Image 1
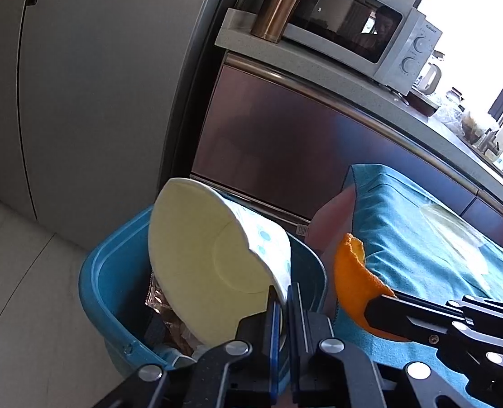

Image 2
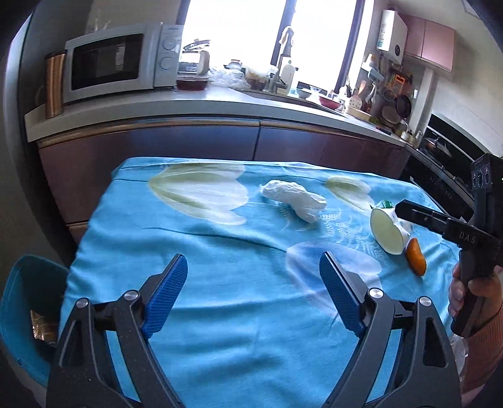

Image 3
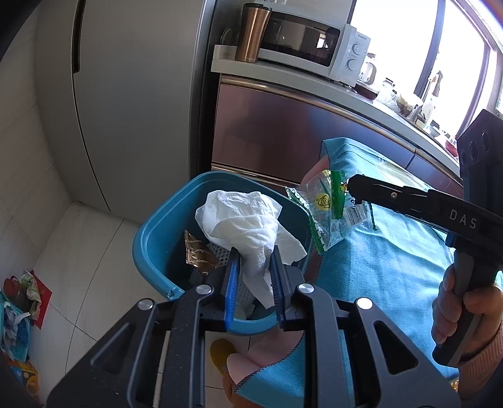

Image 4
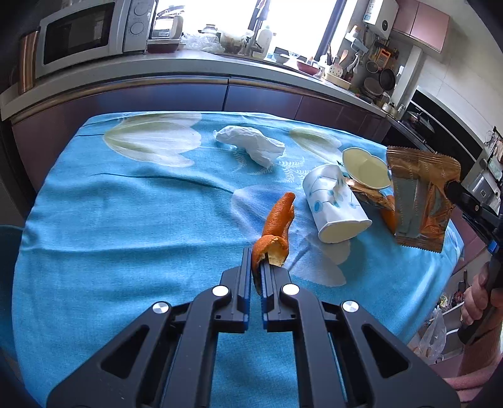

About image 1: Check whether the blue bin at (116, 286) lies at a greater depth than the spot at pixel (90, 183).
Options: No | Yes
No

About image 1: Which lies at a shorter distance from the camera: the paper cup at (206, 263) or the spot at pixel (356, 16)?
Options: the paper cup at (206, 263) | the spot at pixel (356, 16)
the paper cup at (206, 263)

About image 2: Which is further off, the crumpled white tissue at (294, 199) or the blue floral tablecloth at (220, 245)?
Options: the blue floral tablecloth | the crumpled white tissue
the crumpled white tissue

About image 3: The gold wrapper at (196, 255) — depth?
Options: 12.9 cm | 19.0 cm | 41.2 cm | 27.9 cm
27.9 cm

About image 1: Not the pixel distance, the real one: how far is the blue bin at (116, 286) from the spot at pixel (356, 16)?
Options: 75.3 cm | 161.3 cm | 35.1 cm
75.3 cm

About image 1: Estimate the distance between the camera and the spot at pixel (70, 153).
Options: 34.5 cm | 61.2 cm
61.2 cm

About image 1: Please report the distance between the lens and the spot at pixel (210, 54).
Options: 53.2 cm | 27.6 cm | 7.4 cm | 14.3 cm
53.2 cm

